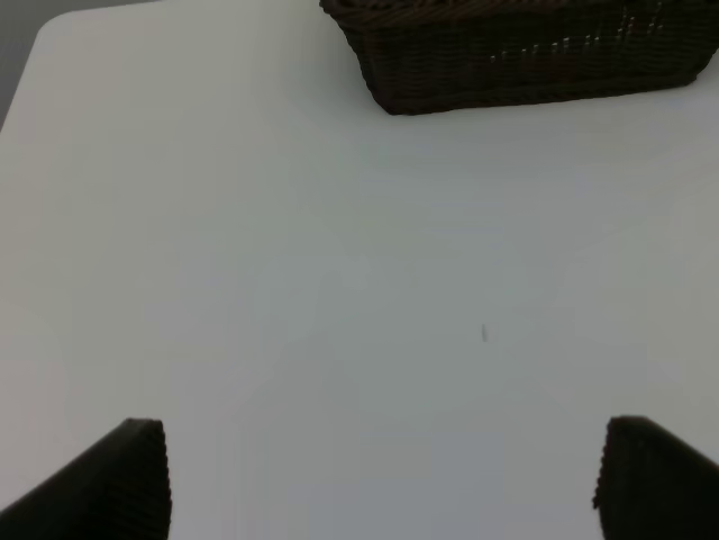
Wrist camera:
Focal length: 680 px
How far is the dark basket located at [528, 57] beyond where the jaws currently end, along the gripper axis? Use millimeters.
About 375 mm.
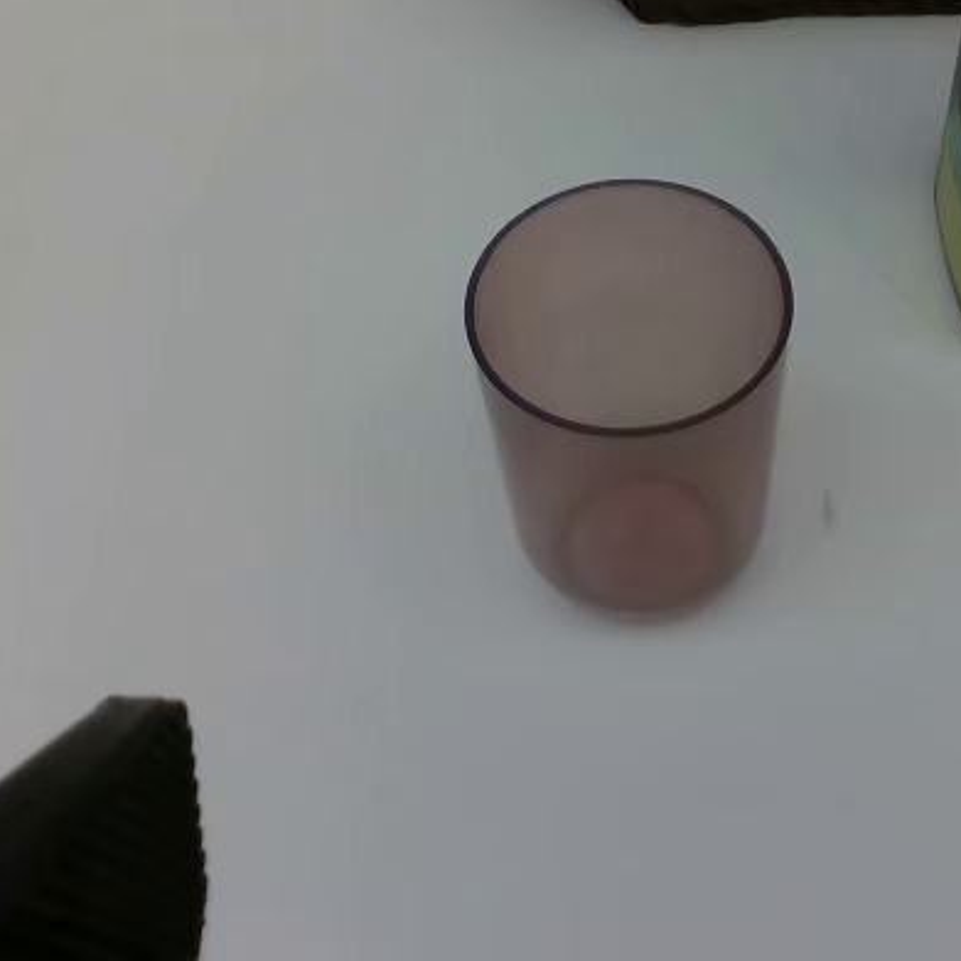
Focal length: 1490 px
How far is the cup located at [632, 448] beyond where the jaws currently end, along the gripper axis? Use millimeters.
About 181 mm.
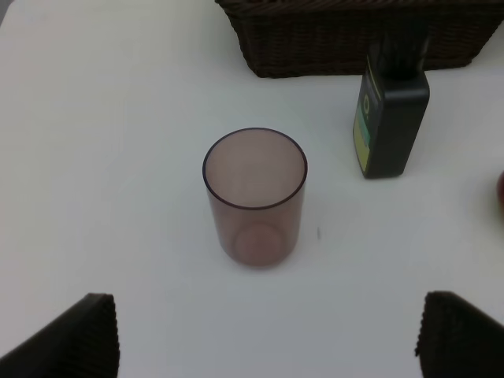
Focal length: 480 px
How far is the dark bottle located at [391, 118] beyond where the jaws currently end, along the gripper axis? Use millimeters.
About 263 mm.
